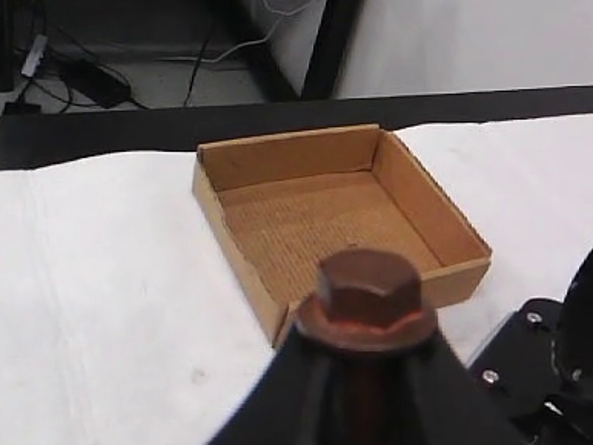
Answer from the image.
Q: Depth to the bolt @ (375, 296), please. In millimeters, please. Roughly is fine.
A: 102
Q: Please tell me the depth of the cardboard box @ (318, 212) as seen from the camera. In millimeters, please. Roughly is fine.
A: 557
Q: how far between the spot at pixel (429, 52) and the cardboard box @ (318, 212)
In millimeters, please. Roughly is fine.
A: 912
Q: For this photo, is the spot at pixel (197, 246) or the spot at pixel (217, 71) closer to the camera?
A: spot at pixel (197, 246)
Q: How much distance separates the camera from the spot at pixel (139, 140) in millimeters? Roughly is fine.
A: 581
Q: The spot at pixel (109, 22) and the spot at pixel (186, 143): which of them is farther from the lens?
A: spot at pixel (109, 22)
